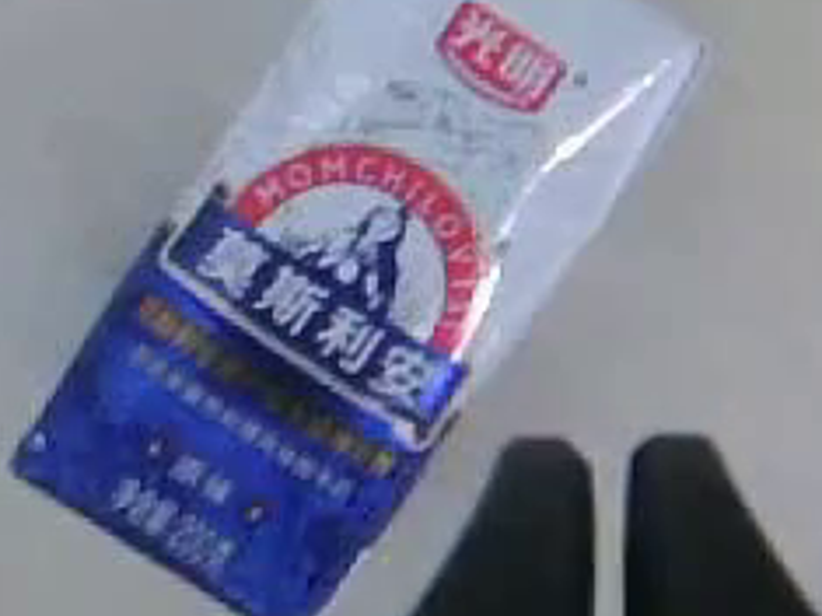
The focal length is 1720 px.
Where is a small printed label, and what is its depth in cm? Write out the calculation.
Location: (515, 68)
Endpoints: (450, 27), (552, 95)
Size in the image = sqrt((552 - 450)^2 + (95 - 27)^2) = 123 px
Real size ≈ 1.6 cm
Depth = focal length * real size / size in the image = 1720 * 1.6 / 123 = 22.4 cm
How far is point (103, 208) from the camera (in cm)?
27.0
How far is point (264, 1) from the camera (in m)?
0.271
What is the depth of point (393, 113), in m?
0.230
